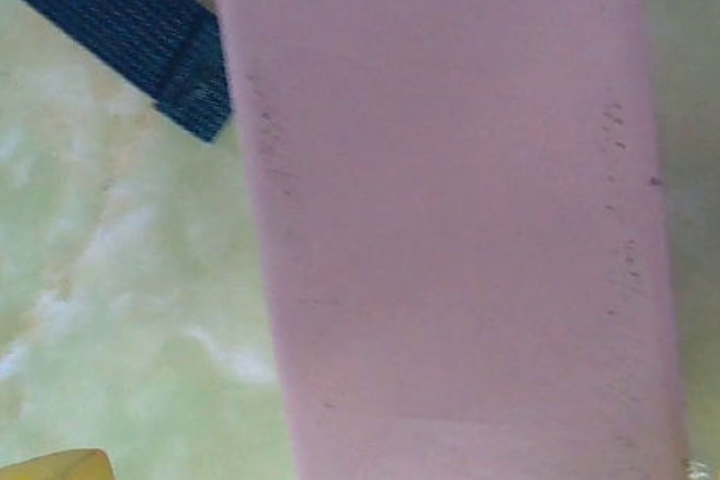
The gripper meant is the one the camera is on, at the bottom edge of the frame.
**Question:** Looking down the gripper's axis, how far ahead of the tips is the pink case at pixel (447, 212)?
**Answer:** Estimated 2.2 cm.

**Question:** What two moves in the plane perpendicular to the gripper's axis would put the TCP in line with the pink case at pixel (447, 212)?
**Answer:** You'd move 0.5 cm to the right and 3.3 cm up.

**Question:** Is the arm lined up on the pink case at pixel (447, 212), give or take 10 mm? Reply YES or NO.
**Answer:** NO

